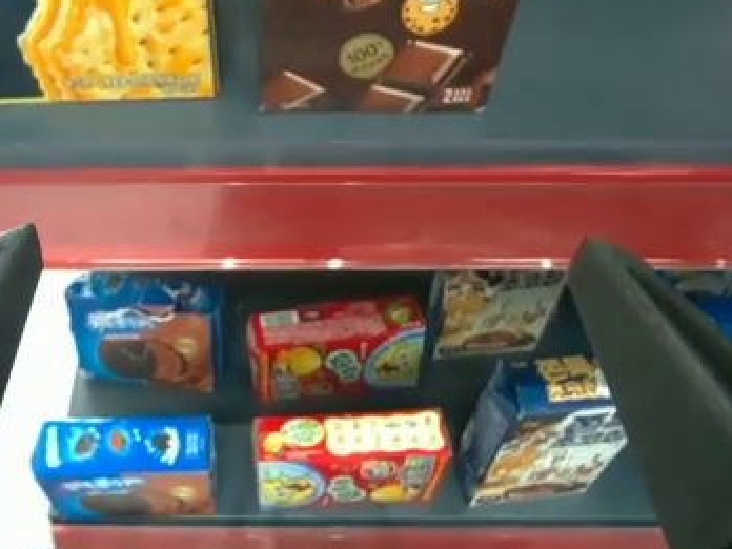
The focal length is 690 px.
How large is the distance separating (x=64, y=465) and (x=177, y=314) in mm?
158

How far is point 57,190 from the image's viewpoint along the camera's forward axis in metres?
0.25

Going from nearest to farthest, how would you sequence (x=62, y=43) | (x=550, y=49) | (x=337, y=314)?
(x=62, y=43), (x=550, y=49), (x=337, y=314)

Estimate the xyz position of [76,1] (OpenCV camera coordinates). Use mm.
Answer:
(-104, -99, 237)

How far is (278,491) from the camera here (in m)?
0.55

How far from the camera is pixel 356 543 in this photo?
580 mm

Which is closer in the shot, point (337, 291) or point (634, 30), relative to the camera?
point (634, 30)

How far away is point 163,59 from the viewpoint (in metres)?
0.26

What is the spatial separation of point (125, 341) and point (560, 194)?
17.36 inches

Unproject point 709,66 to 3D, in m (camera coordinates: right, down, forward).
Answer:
(0.142, -0.087, 0.318)

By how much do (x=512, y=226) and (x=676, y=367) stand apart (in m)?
0.18

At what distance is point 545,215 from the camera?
0.28 meters

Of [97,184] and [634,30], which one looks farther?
[634,30]

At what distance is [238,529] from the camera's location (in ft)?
1.83

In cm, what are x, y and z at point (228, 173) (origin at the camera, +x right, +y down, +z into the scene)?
(-5.2, -3.8, 25.7)

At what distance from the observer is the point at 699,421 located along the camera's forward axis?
99 mm

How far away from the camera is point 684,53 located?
0.32m

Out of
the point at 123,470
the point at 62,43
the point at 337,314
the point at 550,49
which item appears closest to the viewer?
the point at 62,43

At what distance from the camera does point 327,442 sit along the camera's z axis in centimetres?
53.0

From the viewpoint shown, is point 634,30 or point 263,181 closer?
point 263,181

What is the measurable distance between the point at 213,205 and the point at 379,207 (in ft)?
0.21

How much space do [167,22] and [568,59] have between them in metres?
0.17

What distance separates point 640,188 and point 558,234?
0.03 m
